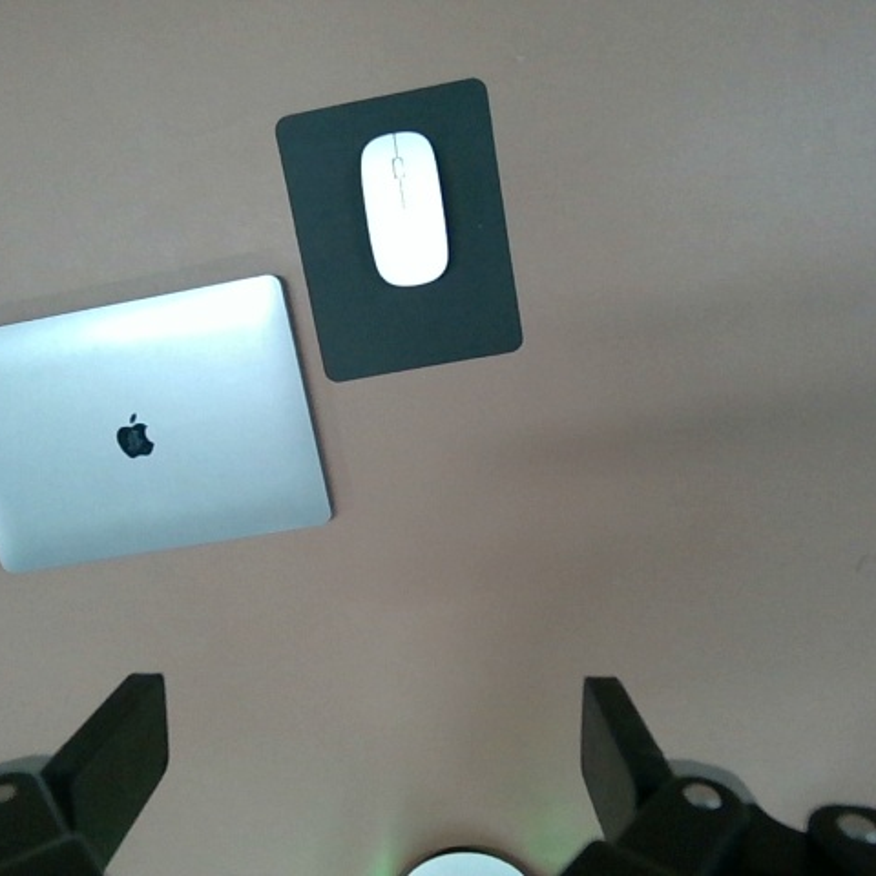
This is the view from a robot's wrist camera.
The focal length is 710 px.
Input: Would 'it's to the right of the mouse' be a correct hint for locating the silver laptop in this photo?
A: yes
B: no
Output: B
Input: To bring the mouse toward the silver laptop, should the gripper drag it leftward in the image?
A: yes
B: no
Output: A
